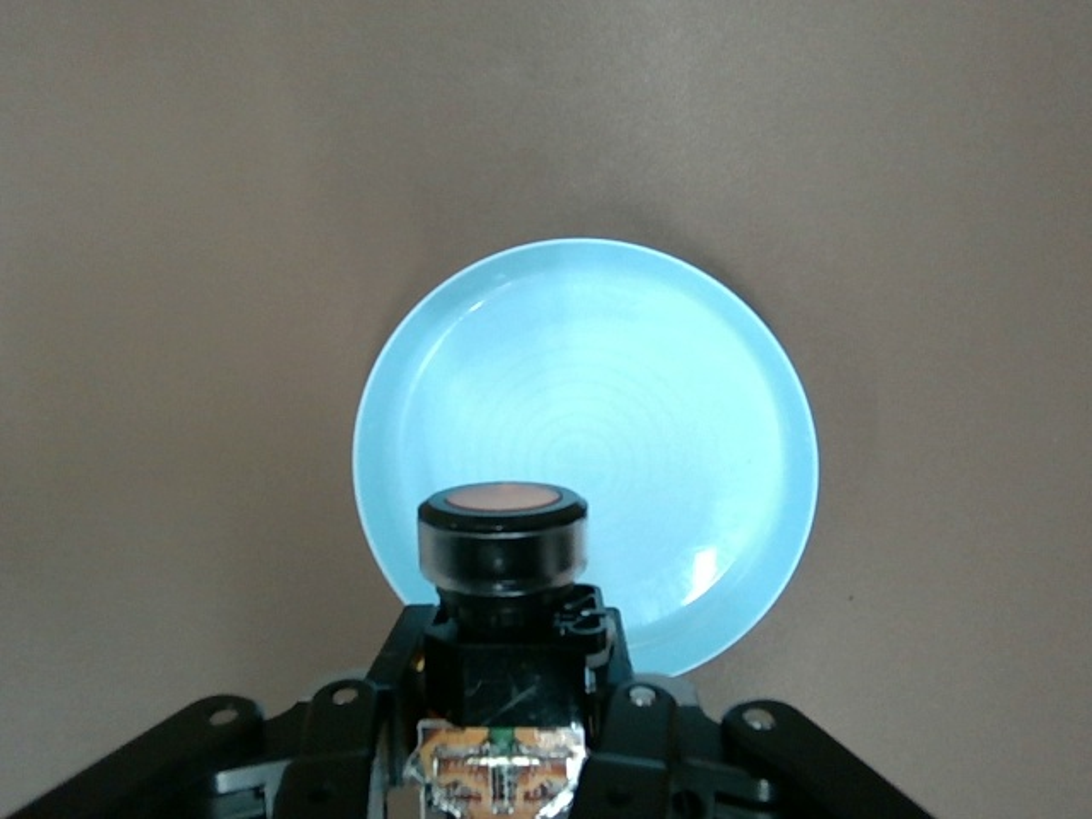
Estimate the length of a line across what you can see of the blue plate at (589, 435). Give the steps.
Physical size ≈ 18.5 cm
Edges: (367, 382), (814, 505)
Size in pixels = sqrt((814 - 367)^2 + (505 - 382)^2) = 464 px
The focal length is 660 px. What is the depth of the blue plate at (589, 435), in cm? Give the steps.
Depth = focal length * physical size / size in pixels = 660 * 18.5 / 464 = 26.3 cm
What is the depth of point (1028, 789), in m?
0.284
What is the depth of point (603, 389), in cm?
27.3
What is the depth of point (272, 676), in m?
0.319
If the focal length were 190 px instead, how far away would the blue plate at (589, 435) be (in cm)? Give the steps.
Depth = focal length * physical size / size in pixels = 190 * 18.5 / 464 = 7.6 cm
